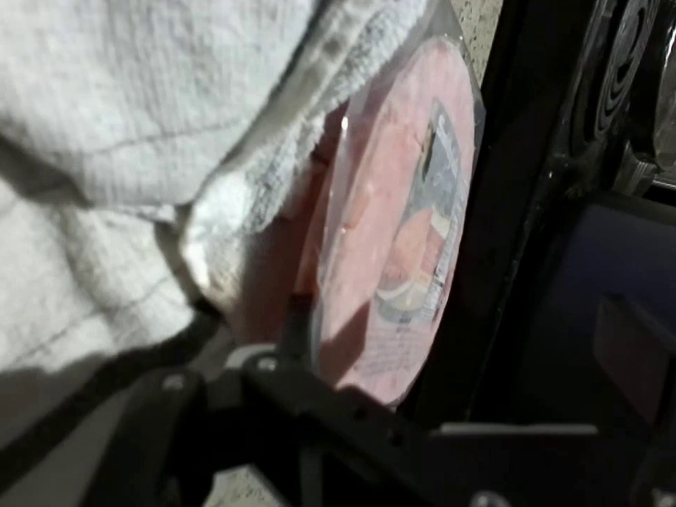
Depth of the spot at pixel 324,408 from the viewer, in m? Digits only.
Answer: 0.093
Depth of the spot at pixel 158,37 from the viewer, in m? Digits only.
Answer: 0.099
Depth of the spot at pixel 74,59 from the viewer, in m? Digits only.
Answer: 0.094
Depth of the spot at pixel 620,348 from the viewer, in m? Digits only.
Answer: 0.142
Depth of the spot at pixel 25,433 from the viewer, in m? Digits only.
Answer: 0.135
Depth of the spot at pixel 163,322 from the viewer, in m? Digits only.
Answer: 0.149
